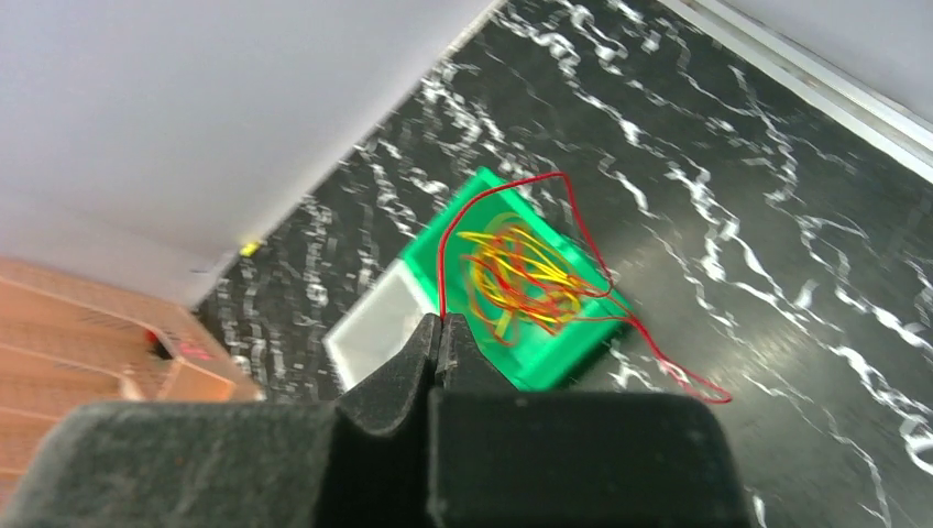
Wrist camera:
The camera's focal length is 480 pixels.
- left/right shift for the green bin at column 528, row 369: Right: 2.3 inches.
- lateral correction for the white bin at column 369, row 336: Left.
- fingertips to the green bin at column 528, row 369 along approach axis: 4.2 inches.
